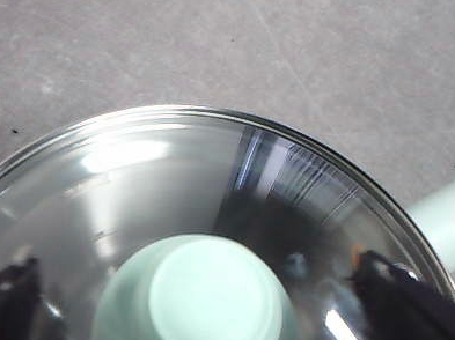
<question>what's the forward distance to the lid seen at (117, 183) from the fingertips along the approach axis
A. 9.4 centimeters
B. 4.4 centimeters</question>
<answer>B</answer>
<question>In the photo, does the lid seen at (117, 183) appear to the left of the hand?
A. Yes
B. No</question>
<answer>A</answer>
